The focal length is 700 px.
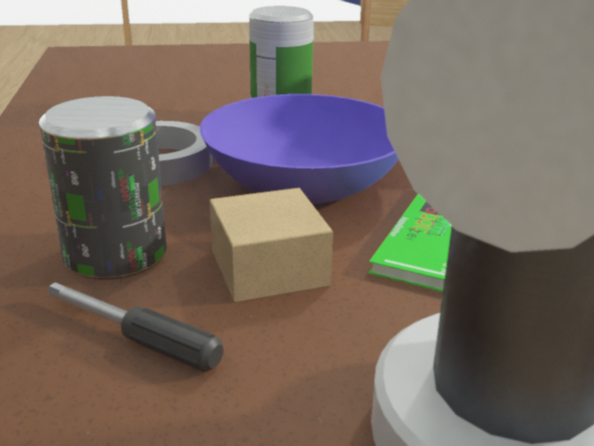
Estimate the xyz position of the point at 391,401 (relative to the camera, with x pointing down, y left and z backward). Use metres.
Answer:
(0.084, -0.045, -0.329)

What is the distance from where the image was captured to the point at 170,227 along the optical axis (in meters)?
0.553

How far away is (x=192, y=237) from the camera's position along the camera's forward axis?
539 millimetres

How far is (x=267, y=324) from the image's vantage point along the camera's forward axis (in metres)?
0.441

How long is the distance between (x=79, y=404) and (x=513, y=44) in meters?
0.286

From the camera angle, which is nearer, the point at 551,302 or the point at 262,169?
the point at 551,302

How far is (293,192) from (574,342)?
0.878 ft

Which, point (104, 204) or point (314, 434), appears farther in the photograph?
point (104, 204)

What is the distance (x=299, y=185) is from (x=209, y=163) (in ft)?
0.481

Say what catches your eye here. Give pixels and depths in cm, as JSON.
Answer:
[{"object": "bowl", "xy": [301, 143], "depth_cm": 67.7}, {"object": "box", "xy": [270, 243], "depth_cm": 45.0}, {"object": "can", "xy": [280, 50], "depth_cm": 69.5}]

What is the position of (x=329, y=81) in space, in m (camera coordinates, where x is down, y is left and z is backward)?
(-0.185, -0.042, -0.915)

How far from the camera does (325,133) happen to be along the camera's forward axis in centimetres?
67.8

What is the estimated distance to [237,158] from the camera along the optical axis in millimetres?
539

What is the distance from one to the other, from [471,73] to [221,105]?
1.997 ft

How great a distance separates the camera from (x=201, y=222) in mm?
562

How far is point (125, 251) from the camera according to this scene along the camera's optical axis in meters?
0.474

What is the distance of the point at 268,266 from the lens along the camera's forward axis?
457 millimetres
